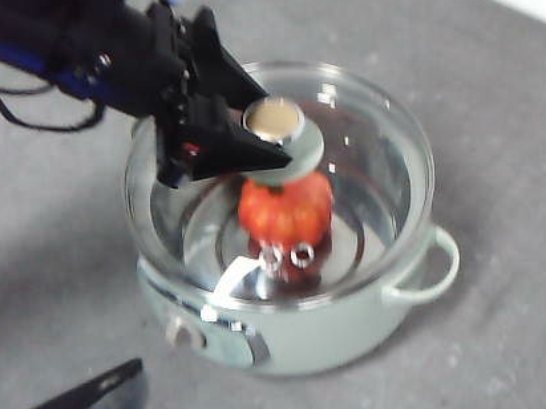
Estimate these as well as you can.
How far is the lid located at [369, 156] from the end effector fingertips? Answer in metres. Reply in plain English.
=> About 0.42 meters straight-line.
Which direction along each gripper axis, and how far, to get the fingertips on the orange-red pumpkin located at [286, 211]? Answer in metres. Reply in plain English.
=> It's 0.06 meters to the left, 0.07 meters down and 0.35 meters forward.
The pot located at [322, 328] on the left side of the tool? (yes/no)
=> yes
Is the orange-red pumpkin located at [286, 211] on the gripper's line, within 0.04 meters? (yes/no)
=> no
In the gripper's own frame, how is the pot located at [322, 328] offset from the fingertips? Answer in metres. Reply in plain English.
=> In the end effector's own frame, reaching the pot located at [322, 328] takes a move of 0.03 meters to the left, 0.13 meters down and 0.27 meters forward.
